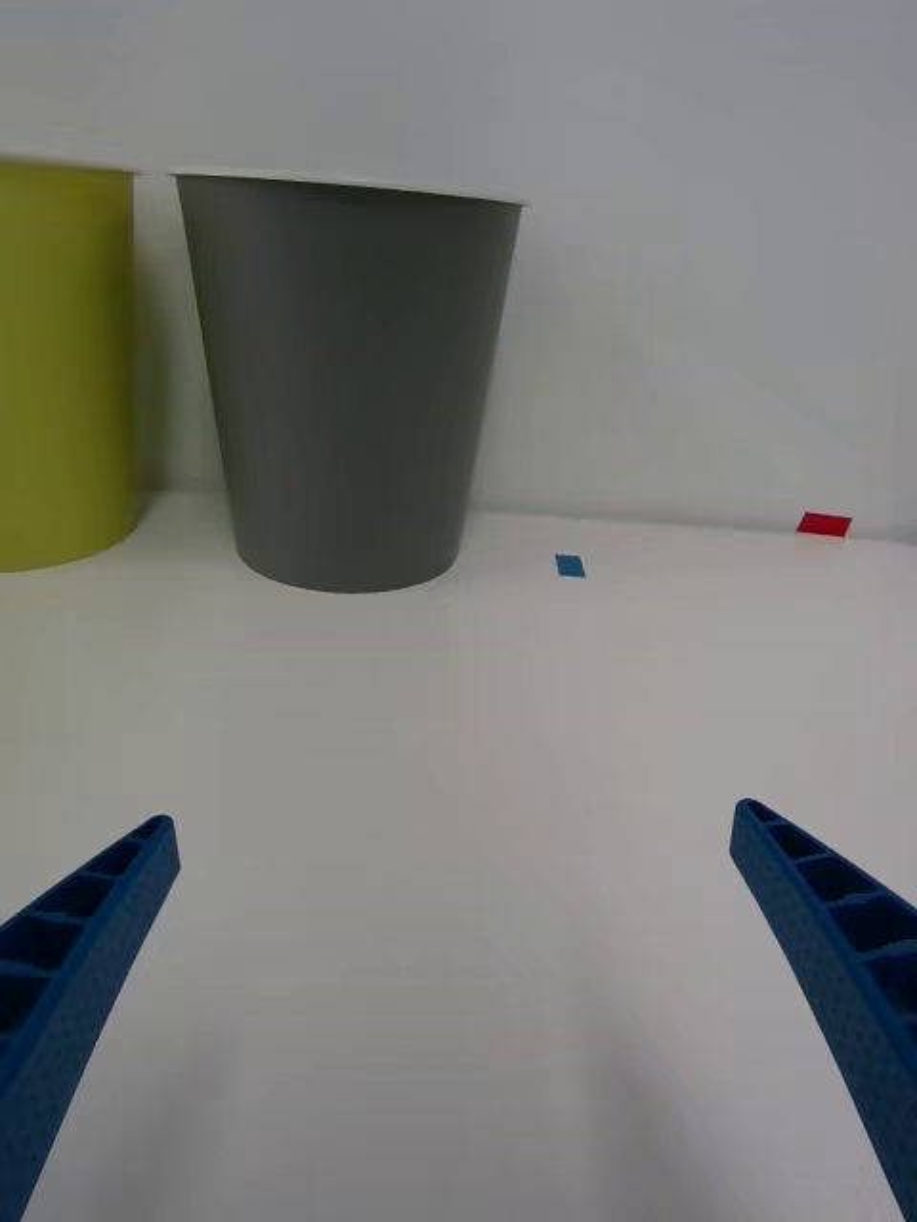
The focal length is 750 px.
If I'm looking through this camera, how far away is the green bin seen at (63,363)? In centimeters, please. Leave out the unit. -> 42.6
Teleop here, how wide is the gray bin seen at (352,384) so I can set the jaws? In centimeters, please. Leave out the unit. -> 16.9
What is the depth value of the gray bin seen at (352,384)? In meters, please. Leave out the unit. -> 0.404
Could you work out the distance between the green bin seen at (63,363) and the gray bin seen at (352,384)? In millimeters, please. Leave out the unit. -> 171
